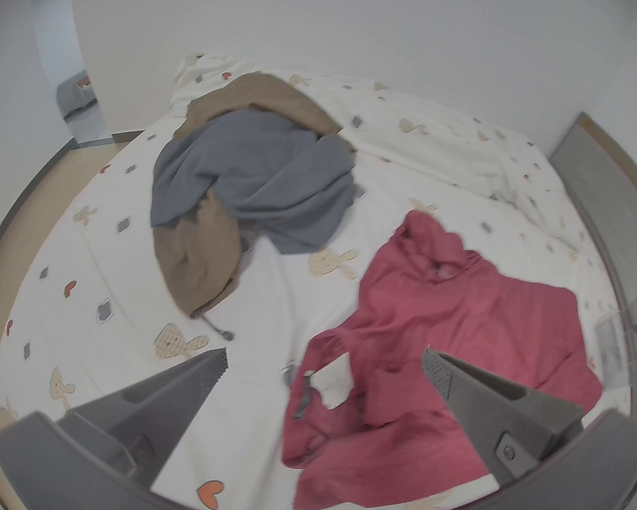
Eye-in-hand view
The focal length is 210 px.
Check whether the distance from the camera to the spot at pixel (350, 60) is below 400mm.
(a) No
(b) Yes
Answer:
a
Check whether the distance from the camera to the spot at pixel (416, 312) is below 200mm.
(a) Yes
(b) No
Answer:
b
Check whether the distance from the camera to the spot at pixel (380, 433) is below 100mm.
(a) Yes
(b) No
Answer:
b
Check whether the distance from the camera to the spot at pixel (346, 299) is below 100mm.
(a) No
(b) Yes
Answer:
a
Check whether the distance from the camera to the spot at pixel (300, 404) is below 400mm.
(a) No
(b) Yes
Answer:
b
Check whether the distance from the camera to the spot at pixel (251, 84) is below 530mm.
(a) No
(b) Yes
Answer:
b
